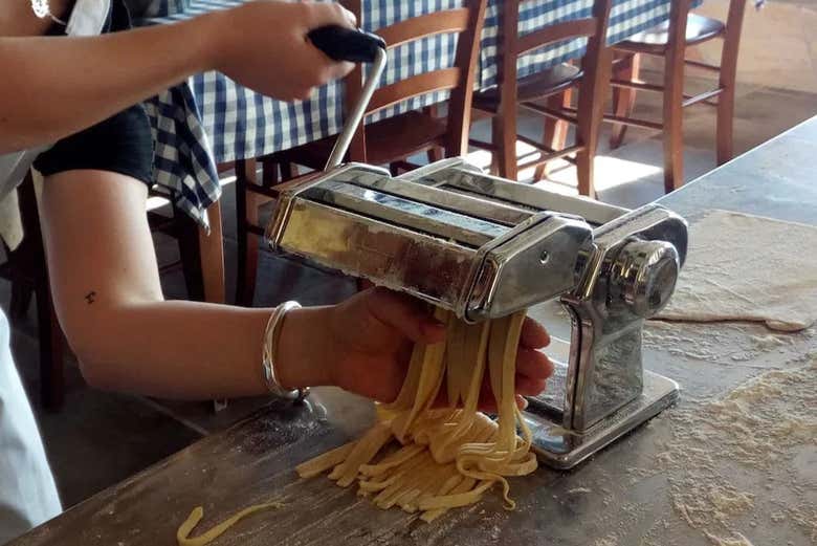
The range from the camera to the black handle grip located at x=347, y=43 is 103.0 centimetres.
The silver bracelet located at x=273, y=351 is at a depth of 109.7 centimetres.
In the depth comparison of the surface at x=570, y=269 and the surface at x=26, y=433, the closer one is the surface at x=570, y=269.
